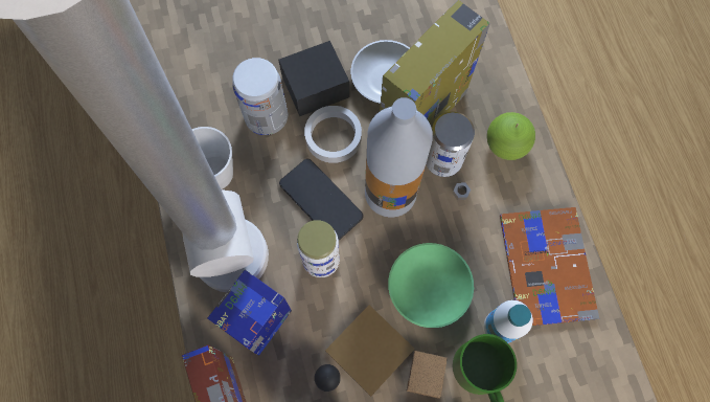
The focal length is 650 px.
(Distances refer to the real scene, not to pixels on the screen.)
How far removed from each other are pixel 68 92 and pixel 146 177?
147.9cm

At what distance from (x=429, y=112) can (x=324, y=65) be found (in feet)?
0.68

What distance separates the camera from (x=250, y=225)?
103.8cm

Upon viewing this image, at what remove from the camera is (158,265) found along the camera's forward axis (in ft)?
5.75

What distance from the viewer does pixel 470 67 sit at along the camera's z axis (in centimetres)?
103.7

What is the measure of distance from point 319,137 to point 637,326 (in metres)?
1.09

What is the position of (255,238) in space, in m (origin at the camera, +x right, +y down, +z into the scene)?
(-0.158, 0.059, 1.032)

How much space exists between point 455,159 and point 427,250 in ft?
0.50

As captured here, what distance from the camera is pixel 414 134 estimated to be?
2.726 feet

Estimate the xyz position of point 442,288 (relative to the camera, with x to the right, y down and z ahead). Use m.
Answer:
(0.141, 0.140, 1.038)

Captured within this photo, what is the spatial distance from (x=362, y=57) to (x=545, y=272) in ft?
1.60

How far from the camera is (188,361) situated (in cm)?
83.3

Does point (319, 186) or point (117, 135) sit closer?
point (117, 135)

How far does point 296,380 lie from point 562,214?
20.03 inches

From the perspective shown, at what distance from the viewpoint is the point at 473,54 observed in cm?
99.6

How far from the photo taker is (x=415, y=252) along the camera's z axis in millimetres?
1040

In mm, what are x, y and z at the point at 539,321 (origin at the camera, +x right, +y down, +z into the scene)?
(290, 190, 1016)

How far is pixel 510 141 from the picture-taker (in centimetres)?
105.1

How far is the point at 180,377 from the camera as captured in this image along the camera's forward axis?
1.66m
